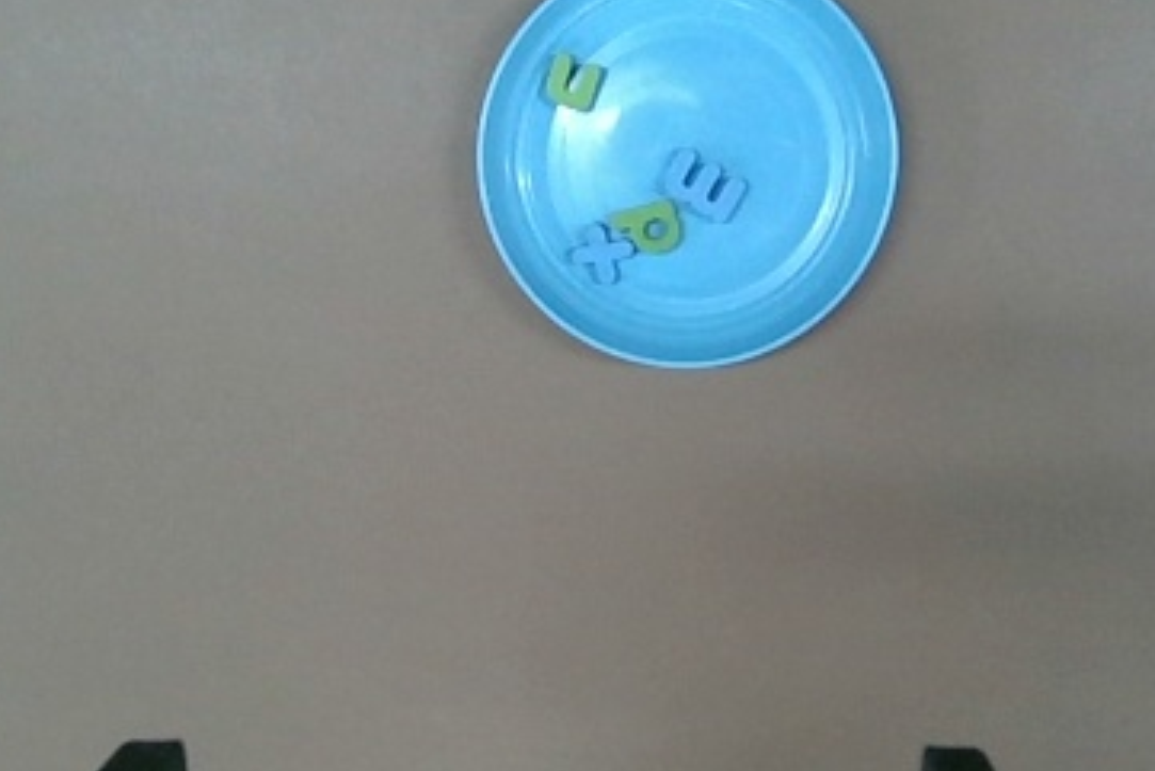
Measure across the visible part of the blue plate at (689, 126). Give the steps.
Physical size ≈ 19.9 cm
Edges: (478, 155), (897, 155)
Size in pixels = 897 − 478 = 419 px
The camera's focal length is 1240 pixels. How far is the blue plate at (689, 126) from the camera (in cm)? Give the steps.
Depth = focal length × physical size ÷ size in pixels = 1240 × 19.9 ÷ 419 = 58.9 cm
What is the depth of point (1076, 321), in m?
0.62
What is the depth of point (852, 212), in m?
0.60
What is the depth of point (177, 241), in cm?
62.3
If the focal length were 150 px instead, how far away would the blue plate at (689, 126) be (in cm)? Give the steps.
Depth = focal length × physical size ÷ size in pixels = 150 × 19.9 ÷ 419 = 7.1 cm
